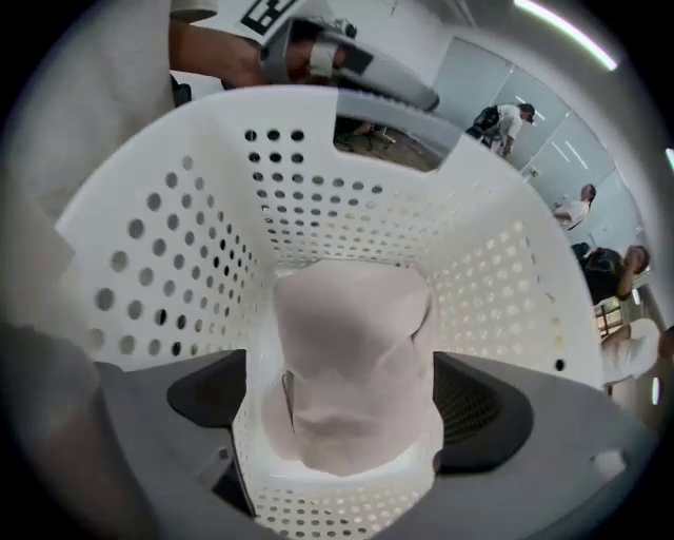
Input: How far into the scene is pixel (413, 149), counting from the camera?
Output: 216 cm
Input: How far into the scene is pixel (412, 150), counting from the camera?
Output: 212 cm
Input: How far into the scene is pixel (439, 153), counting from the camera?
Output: 232 cm
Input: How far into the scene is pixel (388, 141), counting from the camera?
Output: 205 cm
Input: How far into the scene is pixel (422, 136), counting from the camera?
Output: 232 cm
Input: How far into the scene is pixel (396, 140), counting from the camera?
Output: 213 cm
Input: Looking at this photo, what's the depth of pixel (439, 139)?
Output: 216 cm
